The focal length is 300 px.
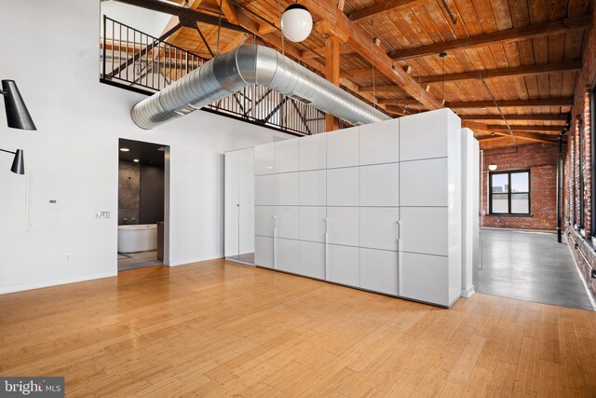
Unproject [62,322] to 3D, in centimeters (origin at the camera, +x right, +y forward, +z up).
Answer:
(-269, 338, -141)

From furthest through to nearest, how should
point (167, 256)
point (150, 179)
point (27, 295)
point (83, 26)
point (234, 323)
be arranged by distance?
point (150, 179) → point (167, 256) → point (83, 26) → point (27, 295) → point (234, 323)

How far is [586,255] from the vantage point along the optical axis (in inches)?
188

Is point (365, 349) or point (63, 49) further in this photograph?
point (63, 49)

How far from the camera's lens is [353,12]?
5156 millimetres

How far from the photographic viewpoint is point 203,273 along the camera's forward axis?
18.5ft

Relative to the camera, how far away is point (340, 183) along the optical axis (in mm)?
4855

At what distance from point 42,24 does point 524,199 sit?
16.3 meters

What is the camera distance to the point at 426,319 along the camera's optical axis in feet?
11.3

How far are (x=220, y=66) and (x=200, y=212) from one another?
3.91 m

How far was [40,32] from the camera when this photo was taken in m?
4.66

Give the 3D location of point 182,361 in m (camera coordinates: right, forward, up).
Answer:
(-1.00, 2.54, -1.39)

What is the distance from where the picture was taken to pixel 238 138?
7.59 metres

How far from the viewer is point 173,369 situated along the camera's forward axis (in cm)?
241

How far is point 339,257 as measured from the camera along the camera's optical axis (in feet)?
15.8

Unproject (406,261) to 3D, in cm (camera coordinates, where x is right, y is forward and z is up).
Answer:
(149, 406, -86)

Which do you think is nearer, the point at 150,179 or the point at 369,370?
the point at 369,370

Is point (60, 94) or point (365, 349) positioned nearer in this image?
point (365, 349)

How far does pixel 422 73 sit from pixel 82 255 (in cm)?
806

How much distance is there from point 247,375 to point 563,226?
1438cm

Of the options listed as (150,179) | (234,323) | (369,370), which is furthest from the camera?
(150,179)

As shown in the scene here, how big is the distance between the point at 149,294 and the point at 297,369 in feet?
9.72

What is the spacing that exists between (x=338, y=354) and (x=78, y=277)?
474 centimetres
